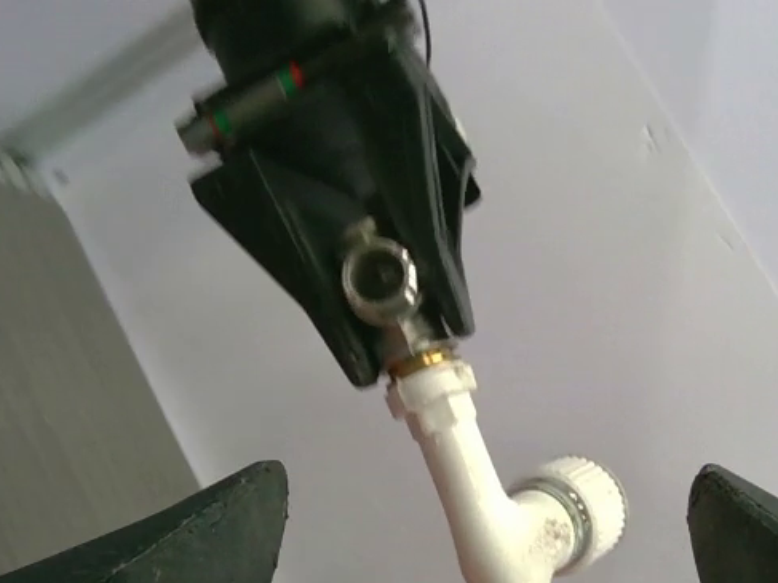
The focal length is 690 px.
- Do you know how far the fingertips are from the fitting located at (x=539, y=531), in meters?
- 0.063 m
